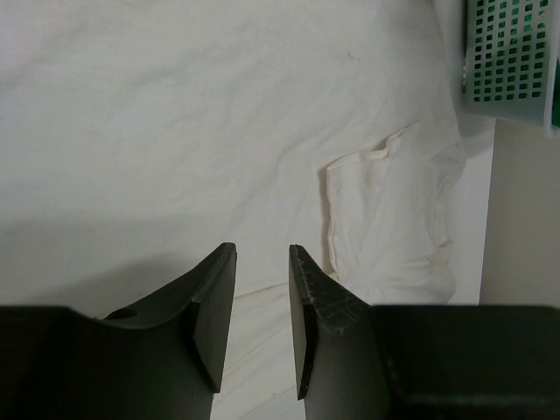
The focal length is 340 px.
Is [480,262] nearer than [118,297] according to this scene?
No

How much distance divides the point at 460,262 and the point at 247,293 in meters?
0.44

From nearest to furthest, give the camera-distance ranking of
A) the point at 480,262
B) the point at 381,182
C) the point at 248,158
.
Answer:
1. the point at 248,158
2. the point at 381,182
3. the point at 480,262

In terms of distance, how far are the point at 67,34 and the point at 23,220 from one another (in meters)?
0.08

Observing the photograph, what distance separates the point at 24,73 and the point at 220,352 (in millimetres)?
139

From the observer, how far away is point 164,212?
192mm

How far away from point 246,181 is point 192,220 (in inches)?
1.83

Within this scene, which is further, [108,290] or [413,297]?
[413,297]

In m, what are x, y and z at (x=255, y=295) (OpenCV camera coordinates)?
(-0.012, 0.059, 0.246)

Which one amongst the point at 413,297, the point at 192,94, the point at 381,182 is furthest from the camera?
the point at 413,297

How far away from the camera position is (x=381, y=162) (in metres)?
0.31

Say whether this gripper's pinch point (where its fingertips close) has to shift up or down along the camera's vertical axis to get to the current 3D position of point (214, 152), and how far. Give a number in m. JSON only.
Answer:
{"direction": "up", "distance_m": 0.054}

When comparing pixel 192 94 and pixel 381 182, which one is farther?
pixel 381 182

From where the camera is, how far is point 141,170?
18.0 centimetres

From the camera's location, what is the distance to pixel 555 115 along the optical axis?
0.40 m

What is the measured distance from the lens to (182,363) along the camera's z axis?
0.07 m

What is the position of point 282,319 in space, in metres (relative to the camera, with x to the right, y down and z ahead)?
(0.007, 0.082, 0.266)

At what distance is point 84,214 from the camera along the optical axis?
16.4 cm

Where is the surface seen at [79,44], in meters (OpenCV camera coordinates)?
(-0.088, -0.077, 0.154)

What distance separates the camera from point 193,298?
3.39 inches

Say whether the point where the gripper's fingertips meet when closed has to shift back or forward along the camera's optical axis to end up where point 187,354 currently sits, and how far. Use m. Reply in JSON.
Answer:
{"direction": "back", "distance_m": 0.079}

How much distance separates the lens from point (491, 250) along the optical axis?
0.66m

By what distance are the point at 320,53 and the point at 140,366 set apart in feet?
0.86

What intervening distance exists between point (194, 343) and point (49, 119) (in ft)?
0.43

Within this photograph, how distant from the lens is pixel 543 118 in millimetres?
392

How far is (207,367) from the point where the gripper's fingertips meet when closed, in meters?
0.07

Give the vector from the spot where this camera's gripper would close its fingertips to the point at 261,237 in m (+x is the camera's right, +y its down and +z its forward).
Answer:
(-0.003, 0.000, 0.095)
